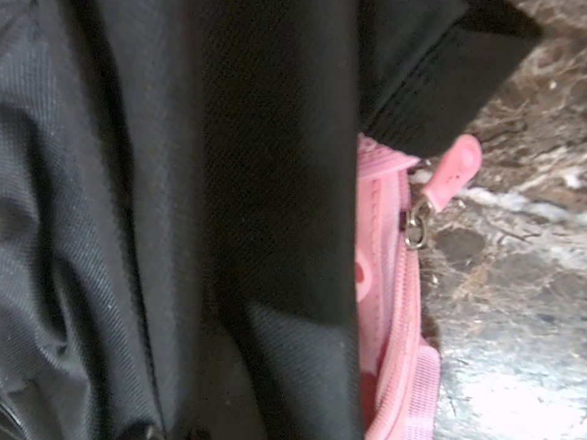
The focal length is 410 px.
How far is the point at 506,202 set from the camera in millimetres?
179

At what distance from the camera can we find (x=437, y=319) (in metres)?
0.198

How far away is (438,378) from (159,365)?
14.9 cm

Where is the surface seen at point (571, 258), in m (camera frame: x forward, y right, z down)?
(0.176, 0.092, 0.012)

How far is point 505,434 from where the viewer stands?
20.0 cm

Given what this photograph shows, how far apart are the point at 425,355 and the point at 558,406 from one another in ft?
0.147

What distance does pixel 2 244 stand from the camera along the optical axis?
104 millimetres

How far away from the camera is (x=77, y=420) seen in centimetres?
12.2

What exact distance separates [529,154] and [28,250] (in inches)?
6.73

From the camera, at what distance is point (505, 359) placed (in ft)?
0.632

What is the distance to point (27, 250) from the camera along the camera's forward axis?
10.6 centimetres

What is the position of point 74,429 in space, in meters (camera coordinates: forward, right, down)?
(0.123, -0.072, 0.065)

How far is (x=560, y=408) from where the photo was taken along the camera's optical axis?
0.190m

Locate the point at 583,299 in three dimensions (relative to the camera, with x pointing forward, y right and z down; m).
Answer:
(0.178, 0.096, 0.026)

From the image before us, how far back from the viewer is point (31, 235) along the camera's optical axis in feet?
0.344
